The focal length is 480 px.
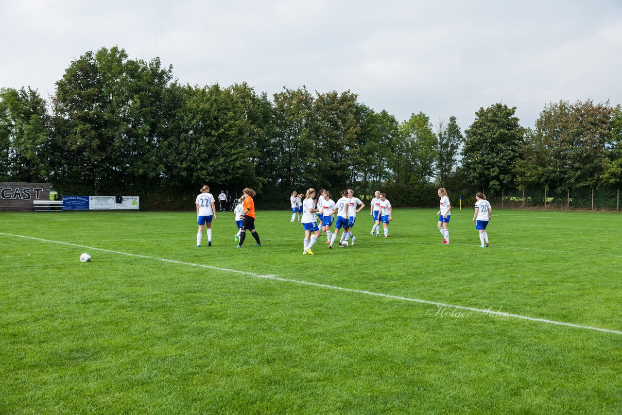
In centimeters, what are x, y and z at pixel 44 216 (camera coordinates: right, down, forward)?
(-1650, 59, 2991)

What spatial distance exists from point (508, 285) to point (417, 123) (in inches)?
2725

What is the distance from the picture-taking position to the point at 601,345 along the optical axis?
531 cm

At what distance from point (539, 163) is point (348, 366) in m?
55.6

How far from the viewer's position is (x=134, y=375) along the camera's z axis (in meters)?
4.38

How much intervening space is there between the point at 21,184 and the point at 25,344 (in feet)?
123

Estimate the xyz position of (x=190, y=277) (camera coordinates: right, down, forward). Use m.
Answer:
(-2.30, 1.34, 9.26)

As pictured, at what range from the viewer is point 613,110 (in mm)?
51312

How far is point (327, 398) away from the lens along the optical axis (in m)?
3.96

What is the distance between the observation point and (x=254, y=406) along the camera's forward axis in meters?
3.84

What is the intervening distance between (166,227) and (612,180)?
4463cm

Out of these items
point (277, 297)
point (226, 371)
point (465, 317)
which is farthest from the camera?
point (277, 297)

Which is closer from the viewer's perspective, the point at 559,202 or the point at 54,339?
the point at 54,339

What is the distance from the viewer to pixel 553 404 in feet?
12.7

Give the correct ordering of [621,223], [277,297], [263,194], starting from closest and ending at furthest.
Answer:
[277,297], [621,223], [263,194]

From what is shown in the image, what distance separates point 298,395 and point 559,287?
20.9 feet

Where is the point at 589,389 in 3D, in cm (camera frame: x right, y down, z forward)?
(239, 157, 414)

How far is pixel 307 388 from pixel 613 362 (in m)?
3.10

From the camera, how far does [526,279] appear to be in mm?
9336

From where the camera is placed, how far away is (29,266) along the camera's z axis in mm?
10242

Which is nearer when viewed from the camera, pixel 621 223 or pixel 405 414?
pixel 405 414

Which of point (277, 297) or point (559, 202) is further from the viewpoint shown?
point (559, 202)

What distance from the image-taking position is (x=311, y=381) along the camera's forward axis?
4.29m
